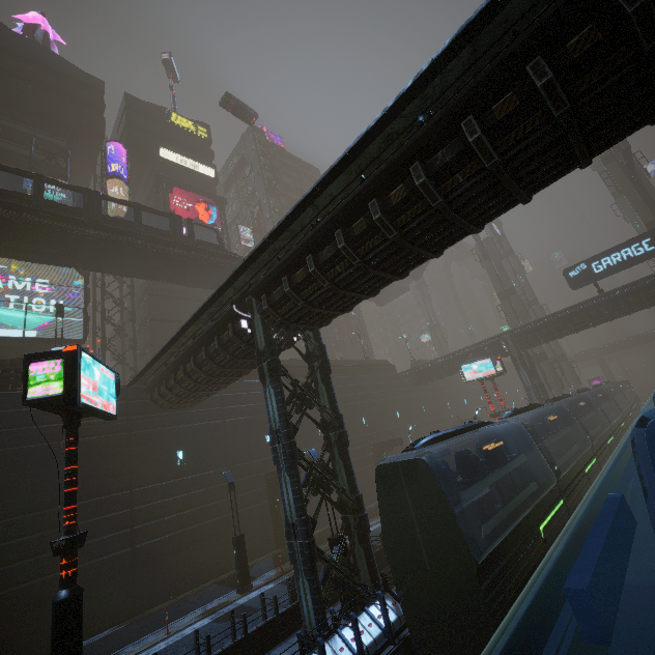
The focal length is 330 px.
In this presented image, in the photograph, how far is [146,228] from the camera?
1050 inches

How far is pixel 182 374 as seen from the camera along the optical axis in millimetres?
16970

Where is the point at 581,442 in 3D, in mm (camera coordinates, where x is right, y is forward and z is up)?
(14924, 19457, -6706)

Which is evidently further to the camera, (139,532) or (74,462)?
(139,532)

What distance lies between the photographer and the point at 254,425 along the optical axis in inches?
994

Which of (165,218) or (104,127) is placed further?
(104,127)

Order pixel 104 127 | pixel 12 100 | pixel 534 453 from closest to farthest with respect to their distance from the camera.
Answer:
pixel 534 453 → pixel 12 100 → pixel 104 127

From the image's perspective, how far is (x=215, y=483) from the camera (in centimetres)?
2177

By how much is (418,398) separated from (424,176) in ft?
123

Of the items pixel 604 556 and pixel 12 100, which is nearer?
pixel 604 556

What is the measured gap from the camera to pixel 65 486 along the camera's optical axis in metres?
8.11

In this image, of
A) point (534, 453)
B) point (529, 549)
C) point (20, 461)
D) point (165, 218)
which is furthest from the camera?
point (165, 218)

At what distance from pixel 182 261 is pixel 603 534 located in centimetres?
3091

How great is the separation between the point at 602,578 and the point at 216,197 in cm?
5194

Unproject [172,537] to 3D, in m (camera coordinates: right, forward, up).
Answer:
(-8.88, 19.02, -12.02)

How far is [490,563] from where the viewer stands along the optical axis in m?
8.53

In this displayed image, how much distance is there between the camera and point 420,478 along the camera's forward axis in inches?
362

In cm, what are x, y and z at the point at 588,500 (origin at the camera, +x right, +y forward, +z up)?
(1227, 1562, -812)

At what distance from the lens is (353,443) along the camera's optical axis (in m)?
31.4

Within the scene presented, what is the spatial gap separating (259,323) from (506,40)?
10.5 meters

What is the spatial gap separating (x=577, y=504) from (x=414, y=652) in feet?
32.3

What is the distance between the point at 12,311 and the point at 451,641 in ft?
115

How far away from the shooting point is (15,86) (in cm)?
3455
